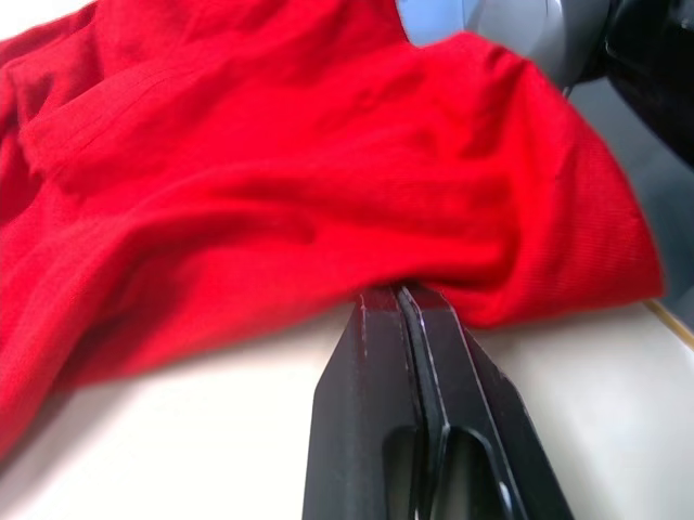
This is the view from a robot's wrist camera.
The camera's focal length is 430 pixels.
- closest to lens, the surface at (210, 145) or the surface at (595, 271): The surface at (595, 271)
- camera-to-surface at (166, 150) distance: 12.8 centimeters
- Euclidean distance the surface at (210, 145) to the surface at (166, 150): 1.3 centimeters
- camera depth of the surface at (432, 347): 6.8 centimeters
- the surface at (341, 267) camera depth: 9.4 centimeters
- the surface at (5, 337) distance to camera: 9.8 centimeters
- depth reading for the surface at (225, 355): 10.1 centimeters
